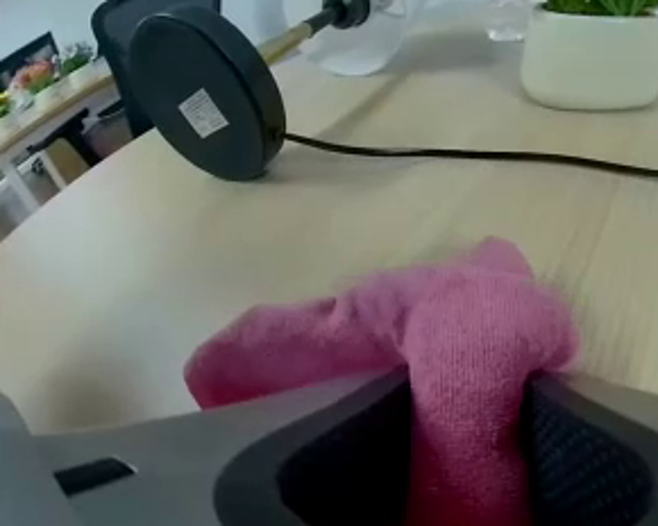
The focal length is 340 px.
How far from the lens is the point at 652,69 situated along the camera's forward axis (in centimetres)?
15.5

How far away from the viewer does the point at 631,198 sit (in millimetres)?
134

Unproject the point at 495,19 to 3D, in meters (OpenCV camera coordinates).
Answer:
(0.206, -0.341, 0.358)

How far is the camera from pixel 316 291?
0.179 m

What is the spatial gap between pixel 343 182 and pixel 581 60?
20.5 centimetres

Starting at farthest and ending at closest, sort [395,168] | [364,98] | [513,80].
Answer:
1. [364,98]
2. [513,80]
3. [395,168]

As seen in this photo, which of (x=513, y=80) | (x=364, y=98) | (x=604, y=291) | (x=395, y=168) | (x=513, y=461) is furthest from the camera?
(x=364, y=98)

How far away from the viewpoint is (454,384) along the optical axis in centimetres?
9.4

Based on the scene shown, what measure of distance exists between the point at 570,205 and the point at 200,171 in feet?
0.999

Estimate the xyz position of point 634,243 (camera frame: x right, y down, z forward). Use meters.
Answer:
(0.143, -0.004, 0.119)

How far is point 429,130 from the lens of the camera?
9.75 inches

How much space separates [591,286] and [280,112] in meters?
0.210

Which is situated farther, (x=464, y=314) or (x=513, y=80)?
(x=513, y=80)

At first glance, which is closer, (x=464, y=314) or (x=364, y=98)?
(x=464, y=314)

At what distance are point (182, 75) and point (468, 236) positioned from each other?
211 mm

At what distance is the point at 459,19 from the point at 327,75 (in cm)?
32.3

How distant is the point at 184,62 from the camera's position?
208 mm

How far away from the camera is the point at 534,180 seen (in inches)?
6.76

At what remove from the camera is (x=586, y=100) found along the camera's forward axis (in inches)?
7.61

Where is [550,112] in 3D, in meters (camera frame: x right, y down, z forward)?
(0.170, -0.121, 0.214)

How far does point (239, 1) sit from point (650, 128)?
185.8 centimetres

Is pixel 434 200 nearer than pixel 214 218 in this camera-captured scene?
Yes

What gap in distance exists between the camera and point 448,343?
0.097 m
